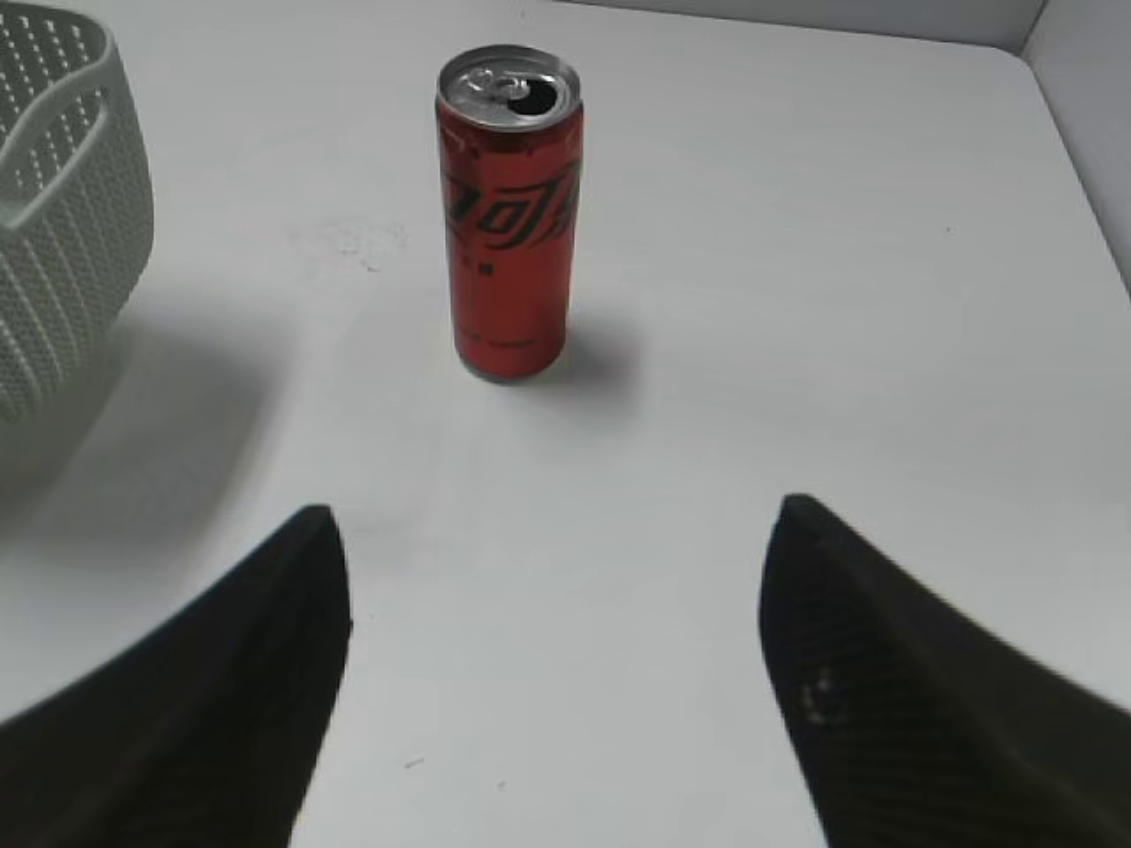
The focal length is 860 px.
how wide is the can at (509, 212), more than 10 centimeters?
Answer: no
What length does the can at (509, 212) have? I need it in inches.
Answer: 5.7 inches
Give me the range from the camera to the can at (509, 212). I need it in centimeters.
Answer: 32.6 centimeters
